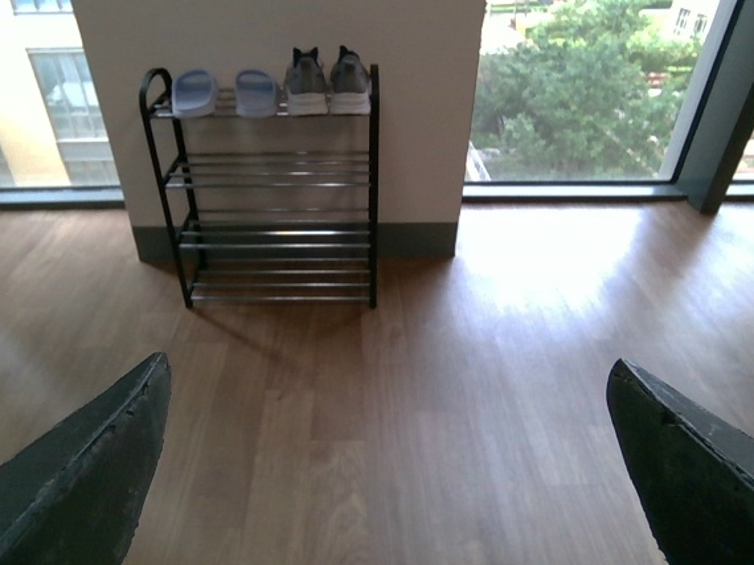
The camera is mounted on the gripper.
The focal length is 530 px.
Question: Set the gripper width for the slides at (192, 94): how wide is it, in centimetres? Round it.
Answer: 10 cm

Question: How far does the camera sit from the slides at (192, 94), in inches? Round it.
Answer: 47 in

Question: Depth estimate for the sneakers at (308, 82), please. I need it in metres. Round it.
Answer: 1.18 m

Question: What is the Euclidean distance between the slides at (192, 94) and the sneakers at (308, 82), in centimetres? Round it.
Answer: 27 cm

